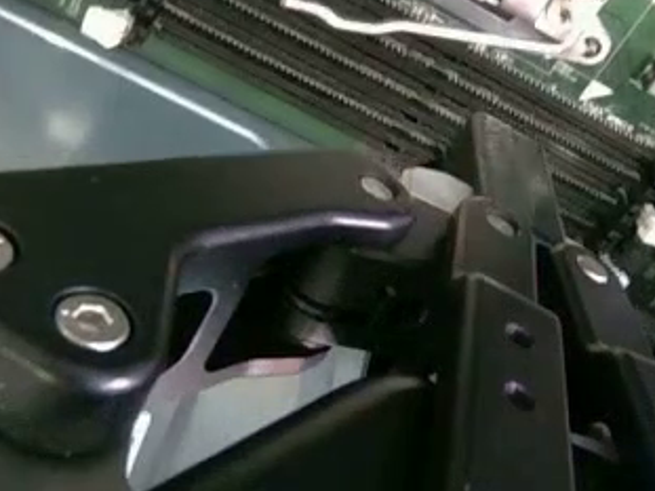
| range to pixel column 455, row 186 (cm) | 13.1 |
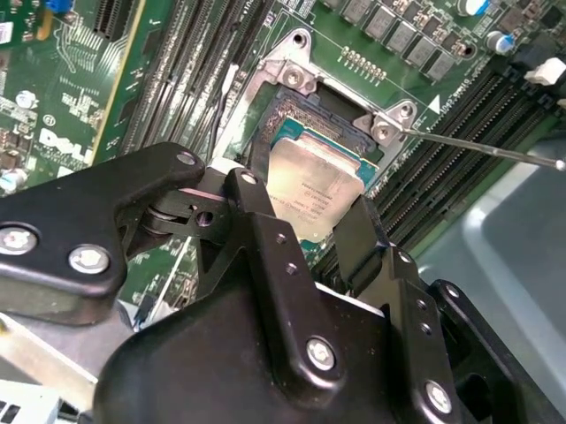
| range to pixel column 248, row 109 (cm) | 15.6 |
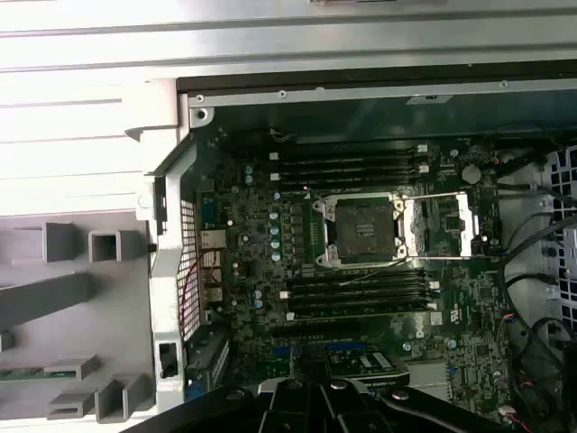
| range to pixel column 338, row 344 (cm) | 35.7 |
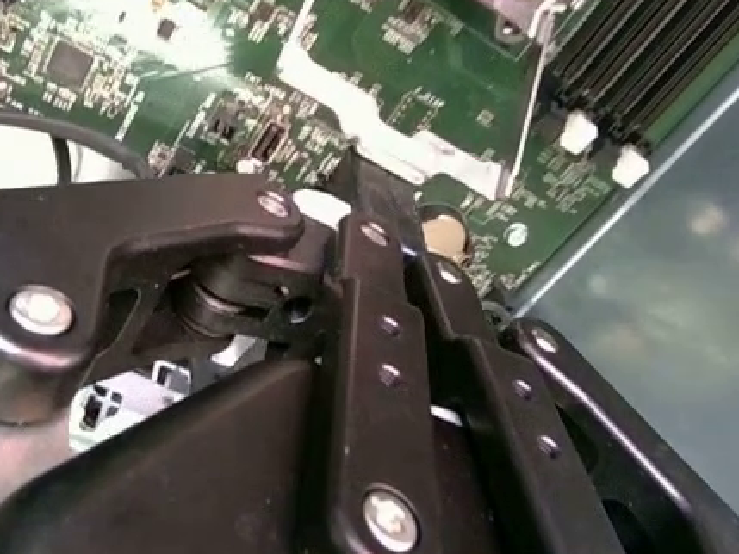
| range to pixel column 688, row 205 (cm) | 19.8 |
